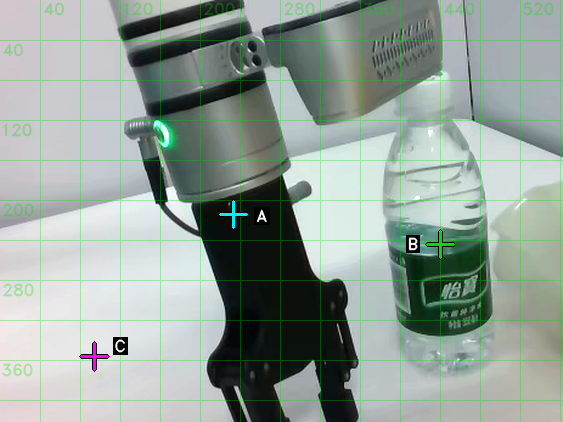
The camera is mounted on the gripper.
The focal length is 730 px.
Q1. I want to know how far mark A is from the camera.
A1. approx. 333 mm

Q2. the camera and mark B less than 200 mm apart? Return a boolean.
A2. false

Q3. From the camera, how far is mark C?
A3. approx. 534 mm

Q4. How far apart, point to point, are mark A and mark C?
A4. approx. 250 mm

